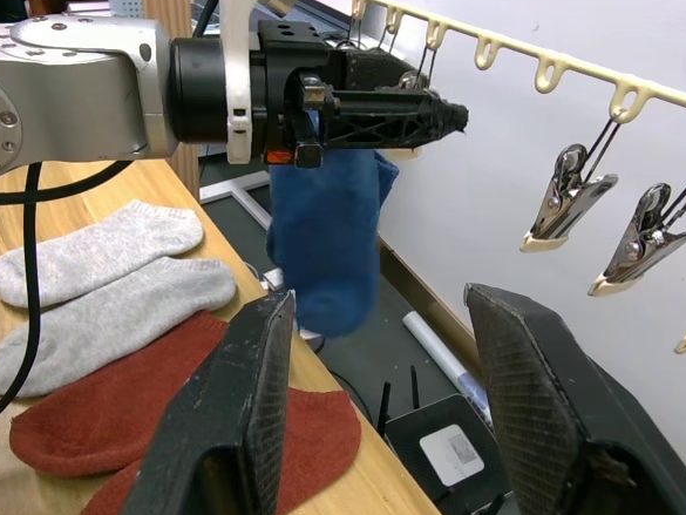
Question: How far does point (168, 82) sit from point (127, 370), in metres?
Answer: 0.210 m.

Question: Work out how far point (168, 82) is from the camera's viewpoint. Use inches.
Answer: 7.6 in.

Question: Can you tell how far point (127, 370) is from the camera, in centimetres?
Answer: 31.8 cm.

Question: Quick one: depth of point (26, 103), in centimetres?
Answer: 17.4 cm.

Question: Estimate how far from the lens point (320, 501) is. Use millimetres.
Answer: 279 mm.

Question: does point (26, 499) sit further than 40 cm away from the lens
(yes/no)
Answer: No.

